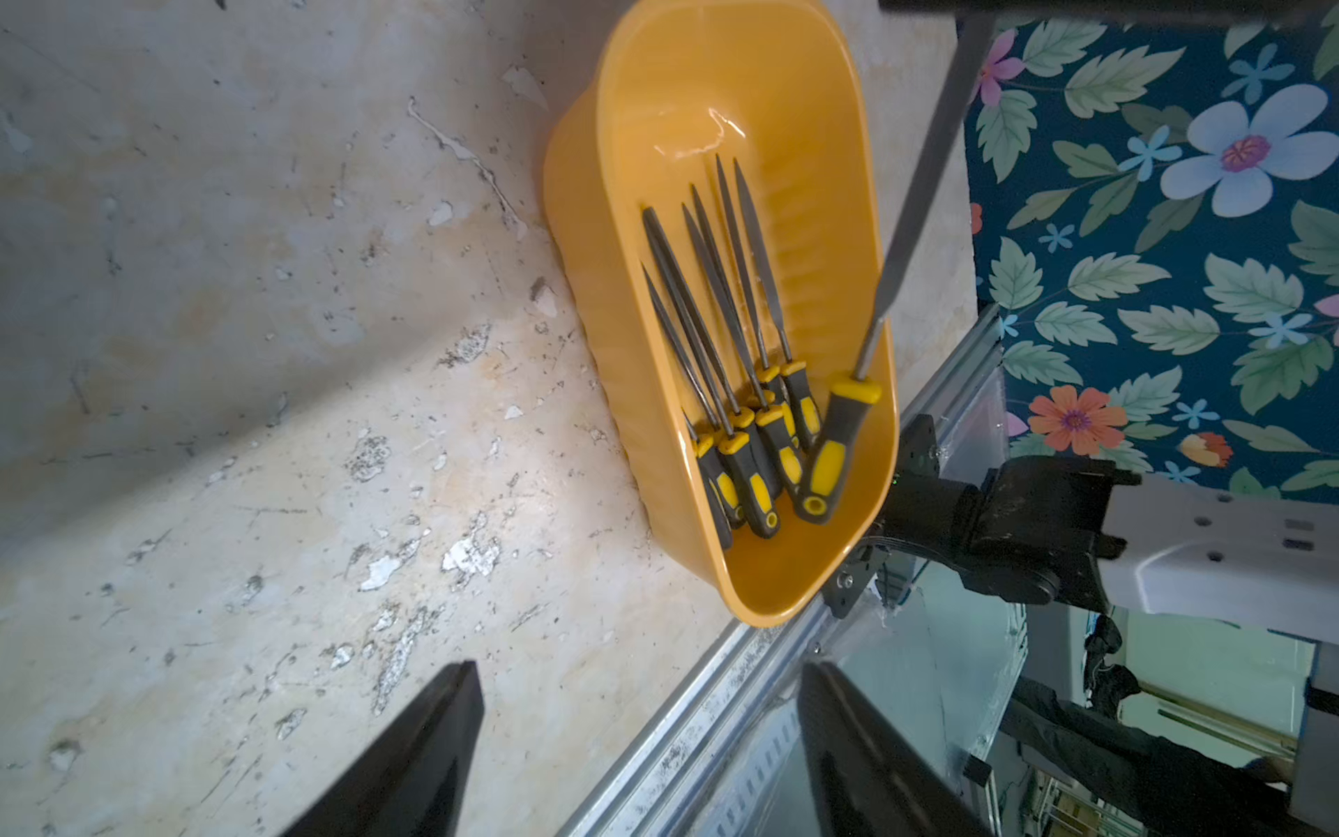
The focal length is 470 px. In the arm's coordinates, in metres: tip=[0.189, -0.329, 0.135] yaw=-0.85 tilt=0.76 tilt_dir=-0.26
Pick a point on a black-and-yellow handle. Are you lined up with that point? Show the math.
Black-and-yellow handle: pixel (792, 373)
Going straight down, the gripper lands at: (461, 532)
Offset right in the picture ≈ 0.194 m
Offset up in the picture ≈ 0.063 m
Picture right, in the arm's axes = (cos(yaw), sin(yaw)) = (cos(-0.85), sin(-0.85)) = (0.660, -0.751)
Picture up, in the arm's axes = (-sin(yaw), cos(yaw)) = (0.751, 0.660)
Move = offset right × picture right + offset up × picture up = 0.194 × (0.660, -0.751) + 0.063 × (0.751, 0.660) = (0.175, -0.104) m
New position = tip + move = (0.189, -0.329) + (0.175, -0.104) = (0.364, -0.433) m
Length of the move = √(0.175² + (-0.104)²) = 0.204 m
Lined up (within 0.02 m)? 0.204 ≥ 0.02, so no
